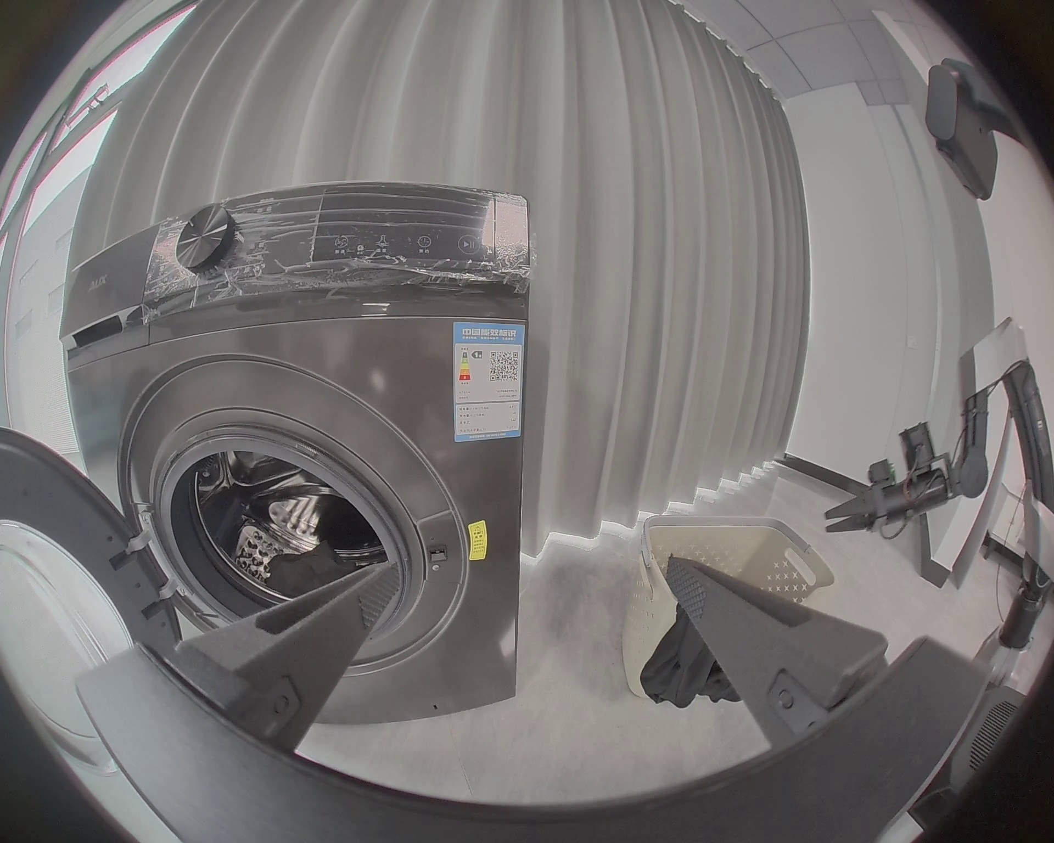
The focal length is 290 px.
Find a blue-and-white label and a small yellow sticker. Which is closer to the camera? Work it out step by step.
Blue-and-white label: at (487, 380), depth ≈ 26.1 cm
Small yellow sticker: at (478, 540), depth ≈ 30.6 cm
Comparison: 26.1 < 30.6
Answer: blue-and-white label
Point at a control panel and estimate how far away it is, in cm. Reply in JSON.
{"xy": [362, 248], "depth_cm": 18.7}
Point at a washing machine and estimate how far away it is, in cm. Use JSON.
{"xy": [330, 361], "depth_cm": 20.8}
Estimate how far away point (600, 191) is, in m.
0.687
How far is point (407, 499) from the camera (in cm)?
27.3
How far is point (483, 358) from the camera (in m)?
0.254
